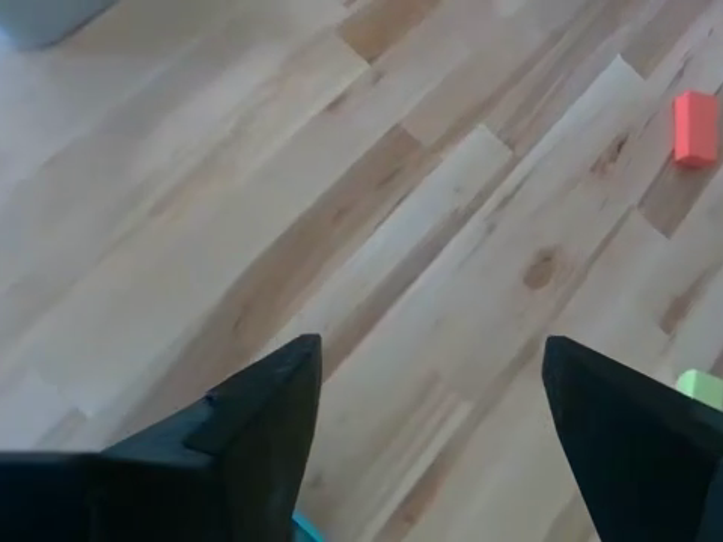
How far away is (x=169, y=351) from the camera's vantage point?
0.309 metres

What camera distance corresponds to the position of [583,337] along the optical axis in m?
0.348

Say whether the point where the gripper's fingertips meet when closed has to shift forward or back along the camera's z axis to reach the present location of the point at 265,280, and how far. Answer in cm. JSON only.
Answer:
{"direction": "forward", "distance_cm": 21.6}

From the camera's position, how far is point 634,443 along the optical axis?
0.070m

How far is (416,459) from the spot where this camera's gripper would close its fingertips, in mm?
234

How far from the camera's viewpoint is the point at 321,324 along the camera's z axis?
325 mm

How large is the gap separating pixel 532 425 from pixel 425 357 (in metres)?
0.090

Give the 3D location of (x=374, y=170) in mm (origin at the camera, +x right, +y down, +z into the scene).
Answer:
(10, -71, 348)

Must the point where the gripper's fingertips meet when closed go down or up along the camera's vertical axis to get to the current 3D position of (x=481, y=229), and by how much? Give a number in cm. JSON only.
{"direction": "up", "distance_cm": 5.0}

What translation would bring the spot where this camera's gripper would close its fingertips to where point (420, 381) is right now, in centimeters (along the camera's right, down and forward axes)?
(2.2, 5.5, 21.8)

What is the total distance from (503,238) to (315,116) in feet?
0.530

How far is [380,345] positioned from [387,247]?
0.222 feet

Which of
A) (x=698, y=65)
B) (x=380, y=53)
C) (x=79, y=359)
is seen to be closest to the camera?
(x=79, y=359)

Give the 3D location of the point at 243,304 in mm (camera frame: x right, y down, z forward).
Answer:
(-75, 22, 320)

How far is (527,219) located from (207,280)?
23.1 centimetres

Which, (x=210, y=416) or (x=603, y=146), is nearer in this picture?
(x=210, y=416)

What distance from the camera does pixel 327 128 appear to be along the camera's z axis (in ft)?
1.146

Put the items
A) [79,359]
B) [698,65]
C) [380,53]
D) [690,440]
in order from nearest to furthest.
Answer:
1. [690,440]
2. [79,359]
3. [380,53]
4. [698,65]

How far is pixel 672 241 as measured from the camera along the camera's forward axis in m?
0.374

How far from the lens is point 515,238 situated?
355 millimetres

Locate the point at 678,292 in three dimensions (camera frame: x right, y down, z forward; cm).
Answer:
(25.1, 1.7, 36.7)

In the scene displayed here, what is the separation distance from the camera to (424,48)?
0.372m

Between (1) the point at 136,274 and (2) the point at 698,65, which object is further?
(2) the point at 698,65

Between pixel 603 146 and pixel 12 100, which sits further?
pixel 603 146

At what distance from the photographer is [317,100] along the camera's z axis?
35.2cm

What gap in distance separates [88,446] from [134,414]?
1.17 inches

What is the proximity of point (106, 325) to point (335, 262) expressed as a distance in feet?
0.476
